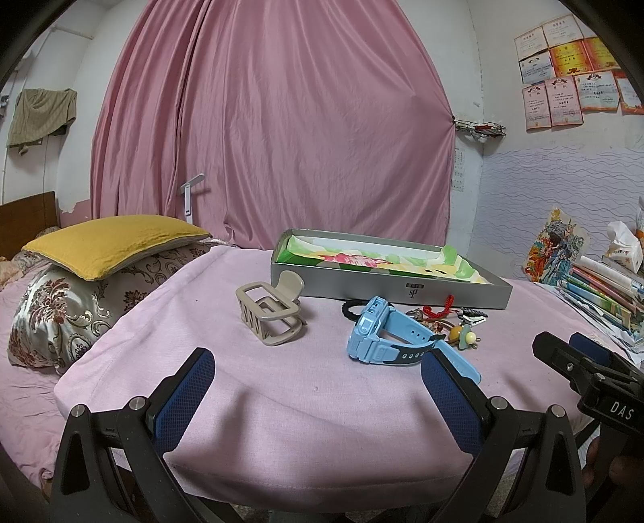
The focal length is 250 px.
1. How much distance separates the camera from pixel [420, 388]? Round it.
0.16 m.
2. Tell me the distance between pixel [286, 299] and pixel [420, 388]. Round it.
0.13 m.
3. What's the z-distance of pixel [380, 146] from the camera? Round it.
1.17 m.
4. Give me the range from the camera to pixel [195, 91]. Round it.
1.01 m.
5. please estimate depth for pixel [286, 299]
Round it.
0.21 m.
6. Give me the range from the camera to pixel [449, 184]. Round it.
1.23 m.
